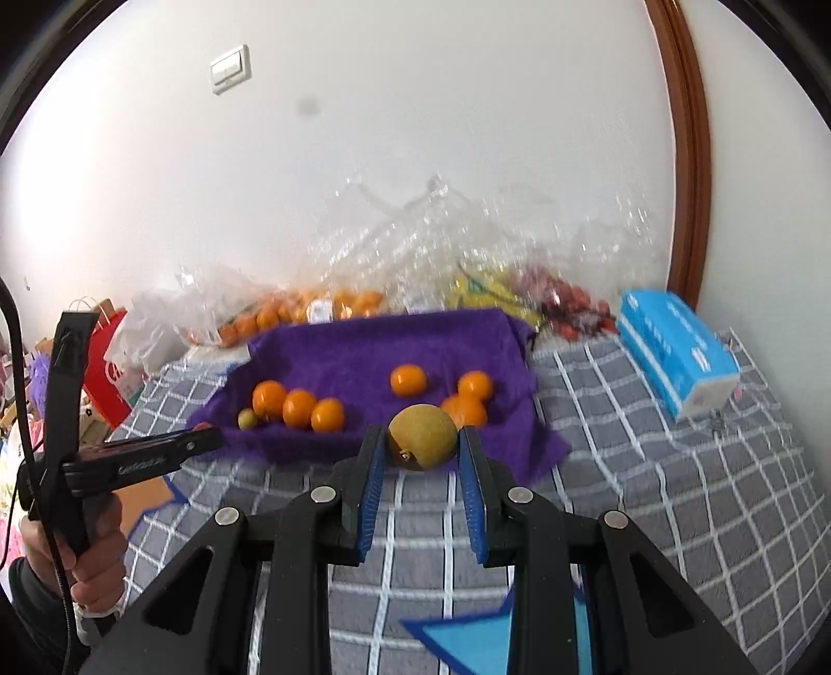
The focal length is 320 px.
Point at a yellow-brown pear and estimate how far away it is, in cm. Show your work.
Position in the image: (422, 437)
Edge pixels: (388, 437), (457, 437)
Size in the image = 457 - 388 = 69 px
True size ~ 2.5 cm
Distance = focal length * true size / size in the image = 320 * 2.5 / 69 = 11.6 cm
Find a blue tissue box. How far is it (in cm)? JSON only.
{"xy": [681, 353], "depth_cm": 22.9}
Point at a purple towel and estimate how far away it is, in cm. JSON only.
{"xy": [364, 353], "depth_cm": 40.7}
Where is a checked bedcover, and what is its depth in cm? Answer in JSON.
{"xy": [649, 494], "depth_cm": 17.6}
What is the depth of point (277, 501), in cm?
24.0
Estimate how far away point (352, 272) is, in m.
0.48
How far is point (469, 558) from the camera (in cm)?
18.4
